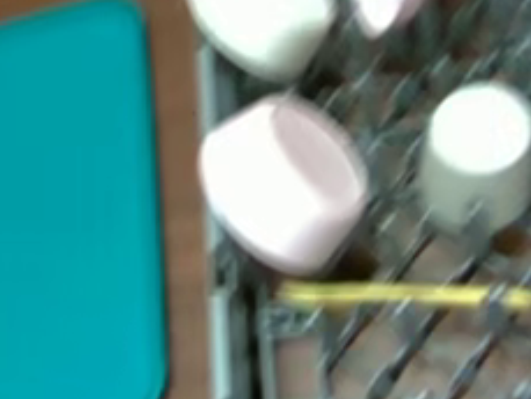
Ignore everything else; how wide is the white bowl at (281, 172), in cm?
10.3 cm

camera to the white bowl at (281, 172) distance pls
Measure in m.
0.453 m

